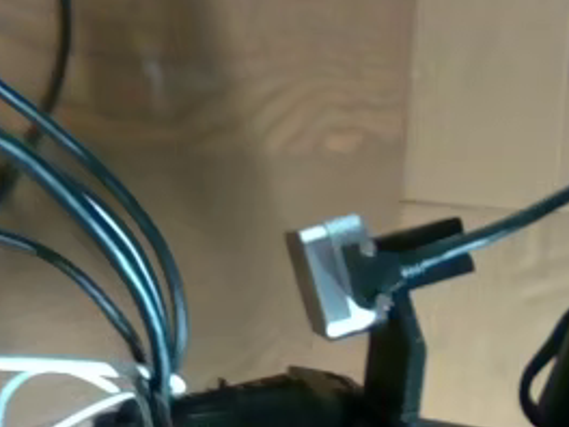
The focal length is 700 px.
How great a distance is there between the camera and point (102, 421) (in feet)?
0.78

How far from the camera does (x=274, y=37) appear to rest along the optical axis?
0.55 metres

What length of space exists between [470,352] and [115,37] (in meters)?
0.67

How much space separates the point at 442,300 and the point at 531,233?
0.13m

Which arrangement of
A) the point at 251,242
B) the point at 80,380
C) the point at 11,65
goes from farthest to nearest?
1. the point at 251,242
2. the point at 80,380
3. the point at 11,65

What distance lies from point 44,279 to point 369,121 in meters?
0.50

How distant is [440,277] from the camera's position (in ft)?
0.79

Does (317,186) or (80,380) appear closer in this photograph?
(80,380)

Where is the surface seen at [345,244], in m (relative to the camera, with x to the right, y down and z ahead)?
(0.020, 0.011, 0.241)

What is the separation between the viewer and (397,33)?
836 millimetres

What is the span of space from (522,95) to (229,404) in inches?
27.92

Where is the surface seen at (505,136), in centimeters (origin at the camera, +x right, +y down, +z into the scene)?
(25.0, -8.6, 86.2)

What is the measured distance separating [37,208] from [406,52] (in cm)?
63.2

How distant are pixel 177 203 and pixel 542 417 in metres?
0.26

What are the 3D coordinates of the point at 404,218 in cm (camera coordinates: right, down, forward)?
(14.5, 0.8, 91.1)

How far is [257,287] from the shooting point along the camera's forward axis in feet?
1.82

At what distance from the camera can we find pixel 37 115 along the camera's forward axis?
0.31m

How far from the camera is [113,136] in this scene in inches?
14.68

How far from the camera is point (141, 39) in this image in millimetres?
390

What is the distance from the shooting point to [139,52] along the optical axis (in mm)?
389

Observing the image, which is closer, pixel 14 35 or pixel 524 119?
pixel 14 35

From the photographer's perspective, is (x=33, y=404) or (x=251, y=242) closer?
(x=33, y=404)

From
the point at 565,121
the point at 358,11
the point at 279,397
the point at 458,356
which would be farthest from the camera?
the point at 458,356
